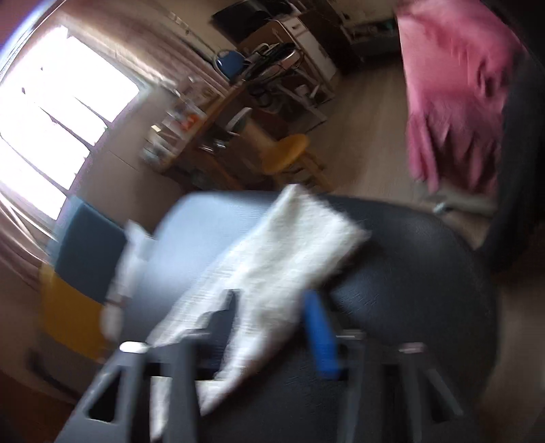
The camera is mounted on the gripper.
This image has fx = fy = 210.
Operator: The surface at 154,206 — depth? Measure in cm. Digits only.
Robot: 105
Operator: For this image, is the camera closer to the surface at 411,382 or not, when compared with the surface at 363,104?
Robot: yep
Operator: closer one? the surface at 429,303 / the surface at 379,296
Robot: surface at 429,303
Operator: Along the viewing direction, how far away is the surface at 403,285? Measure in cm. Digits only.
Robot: 11
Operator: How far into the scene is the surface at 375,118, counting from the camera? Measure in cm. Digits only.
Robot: 86
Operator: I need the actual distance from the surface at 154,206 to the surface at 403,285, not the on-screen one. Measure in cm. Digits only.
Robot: 123
